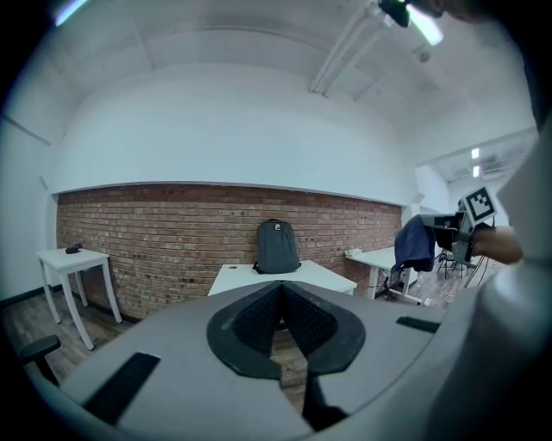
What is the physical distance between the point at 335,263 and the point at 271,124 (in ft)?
5.025

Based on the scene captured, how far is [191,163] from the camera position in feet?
2.799

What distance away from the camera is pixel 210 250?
998 mm

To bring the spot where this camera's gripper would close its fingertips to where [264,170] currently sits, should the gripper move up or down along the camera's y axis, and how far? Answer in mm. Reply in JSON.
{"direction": "up", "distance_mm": 447}

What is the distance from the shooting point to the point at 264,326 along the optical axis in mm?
78

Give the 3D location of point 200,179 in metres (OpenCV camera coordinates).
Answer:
(-0.580, -0.300, 0.873)

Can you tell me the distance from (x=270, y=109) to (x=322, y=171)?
0.775 metres

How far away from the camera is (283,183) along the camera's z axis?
1032mm

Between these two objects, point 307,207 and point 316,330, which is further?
point 307,207

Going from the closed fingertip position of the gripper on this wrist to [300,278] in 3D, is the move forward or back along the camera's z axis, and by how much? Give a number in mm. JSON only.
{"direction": "forward", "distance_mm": 671}

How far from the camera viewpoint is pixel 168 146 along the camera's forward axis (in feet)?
2.616

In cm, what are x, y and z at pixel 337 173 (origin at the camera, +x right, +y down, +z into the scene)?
(59.3, -45.2, 117.1)

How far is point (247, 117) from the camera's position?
957mm

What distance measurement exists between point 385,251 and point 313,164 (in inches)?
55.50

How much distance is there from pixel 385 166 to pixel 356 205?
0.751 metres

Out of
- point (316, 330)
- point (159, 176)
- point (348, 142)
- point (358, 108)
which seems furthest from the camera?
point (358, 108)

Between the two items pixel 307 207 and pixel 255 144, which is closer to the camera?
pixel 255 144

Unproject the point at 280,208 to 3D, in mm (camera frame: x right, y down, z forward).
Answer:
(30, -103, 1173)

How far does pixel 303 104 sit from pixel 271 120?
18.41 inches

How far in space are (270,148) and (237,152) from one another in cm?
27.3

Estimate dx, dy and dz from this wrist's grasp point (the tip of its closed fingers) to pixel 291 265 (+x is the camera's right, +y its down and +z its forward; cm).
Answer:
(8.7, 26.9, 75.4)

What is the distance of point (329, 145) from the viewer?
3.782 feet

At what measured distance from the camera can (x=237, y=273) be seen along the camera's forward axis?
2.775 feet

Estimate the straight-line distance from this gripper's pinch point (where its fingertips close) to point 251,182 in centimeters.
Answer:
94.9

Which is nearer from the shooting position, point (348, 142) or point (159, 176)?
point (159, 176)

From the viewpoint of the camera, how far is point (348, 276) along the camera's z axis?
133.1cm

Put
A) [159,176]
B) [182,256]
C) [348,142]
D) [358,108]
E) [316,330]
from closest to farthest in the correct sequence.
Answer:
[316,330], [159,176], [182,256], [348,142], [358,108]
